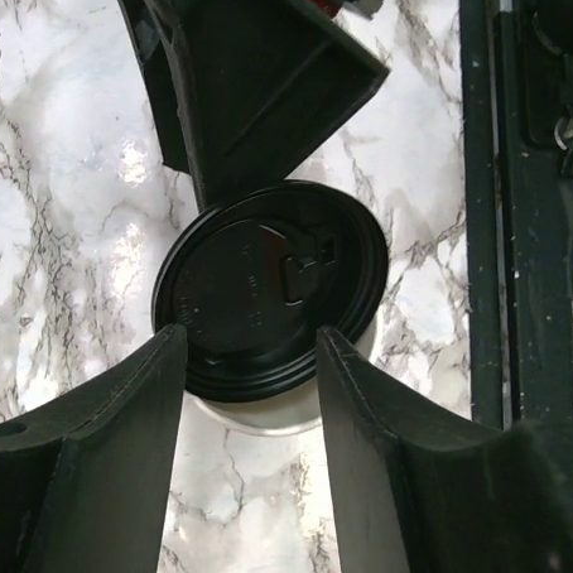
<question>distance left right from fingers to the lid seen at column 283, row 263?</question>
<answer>Right by 1.0cm</answer>
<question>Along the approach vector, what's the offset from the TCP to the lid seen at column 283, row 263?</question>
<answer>2.7cm</answer>
